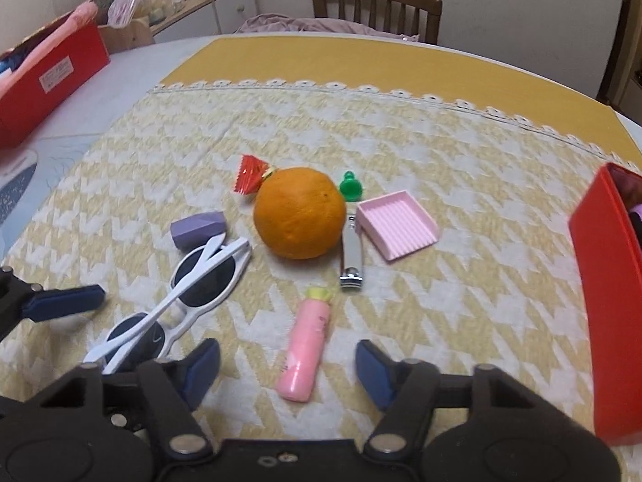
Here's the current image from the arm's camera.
Is the bottle more than 0.29 in in width? Reply YES or NO. YES.
Checking: how far is the bottle from my camera right now? Tell me briefly. 6 in.
